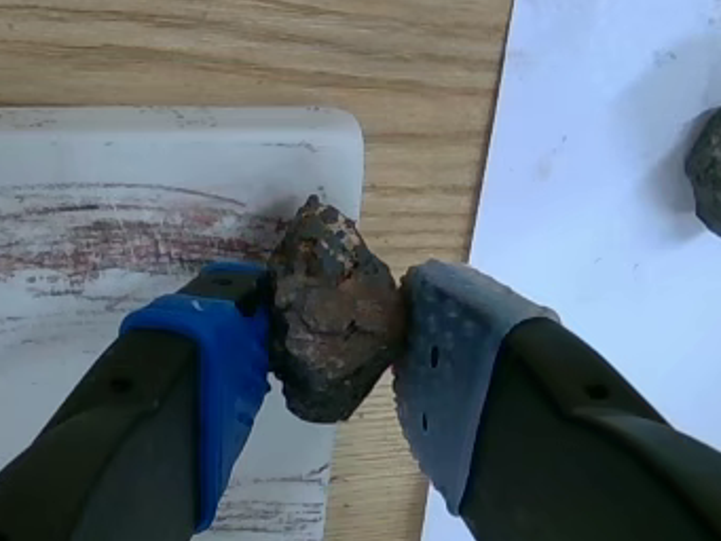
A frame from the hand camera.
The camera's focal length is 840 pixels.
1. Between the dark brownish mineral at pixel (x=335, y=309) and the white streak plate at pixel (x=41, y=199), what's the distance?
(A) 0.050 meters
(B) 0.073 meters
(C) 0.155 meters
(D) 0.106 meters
A
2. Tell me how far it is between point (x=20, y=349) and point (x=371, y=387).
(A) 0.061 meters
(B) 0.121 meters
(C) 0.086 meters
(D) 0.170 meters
A
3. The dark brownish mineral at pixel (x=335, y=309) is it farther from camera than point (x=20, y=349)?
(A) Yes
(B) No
A
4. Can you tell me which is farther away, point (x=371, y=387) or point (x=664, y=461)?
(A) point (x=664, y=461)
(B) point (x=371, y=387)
B
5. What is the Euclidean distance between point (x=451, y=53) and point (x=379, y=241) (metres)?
0.031 meters
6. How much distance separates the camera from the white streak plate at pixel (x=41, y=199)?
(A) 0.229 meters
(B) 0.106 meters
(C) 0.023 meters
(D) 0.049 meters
B
